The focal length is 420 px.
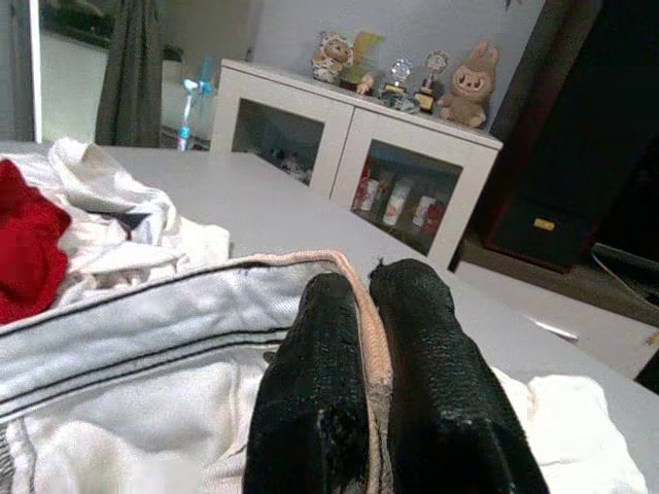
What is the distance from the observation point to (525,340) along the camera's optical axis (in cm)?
54.2

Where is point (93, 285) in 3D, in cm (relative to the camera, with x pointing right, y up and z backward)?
(-18.9, -3.3, -33.6)

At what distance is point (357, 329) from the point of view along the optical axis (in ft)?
0.253

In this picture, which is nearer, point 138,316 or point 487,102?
point 138,316

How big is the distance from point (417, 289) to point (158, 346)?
0.089m

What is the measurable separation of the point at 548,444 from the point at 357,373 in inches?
15.10

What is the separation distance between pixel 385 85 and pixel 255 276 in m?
1.283

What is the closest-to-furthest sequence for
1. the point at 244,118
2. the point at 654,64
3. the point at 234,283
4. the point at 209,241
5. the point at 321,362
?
the point at 321,362
the point at 234,283
the point at 209,241
the point at 654,64
the point at 244,118

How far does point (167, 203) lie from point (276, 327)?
482 millimetres

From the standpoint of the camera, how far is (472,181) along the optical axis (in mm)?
1078

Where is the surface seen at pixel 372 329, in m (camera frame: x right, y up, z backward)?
(0.009, -0.017, -0.082)

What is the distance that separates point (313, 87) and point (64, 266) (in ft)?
2.911

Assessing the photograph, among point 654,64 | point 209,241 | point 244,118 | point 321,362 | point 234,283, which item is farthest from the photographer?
point 244,118

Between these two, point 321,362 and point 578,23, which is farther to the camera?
point 578,23

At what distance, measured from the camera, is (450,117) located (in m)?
1.301

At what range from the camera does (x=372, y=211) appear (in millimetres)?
1234

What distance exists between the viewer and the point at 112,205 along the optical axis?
51.5cm

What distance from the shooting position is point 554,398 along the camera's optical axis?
409mm

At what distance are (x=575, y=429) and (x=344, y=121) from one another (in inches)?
34.66

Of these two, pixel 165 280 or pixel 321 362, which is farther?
pixel 165 280

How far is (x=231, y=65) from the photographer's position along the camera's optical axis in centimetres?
110.6

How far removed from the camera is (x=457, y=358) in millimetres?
65

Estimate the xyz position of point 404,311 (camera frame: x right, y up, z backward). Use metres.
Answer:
(0.015, -0.013, -0.080)
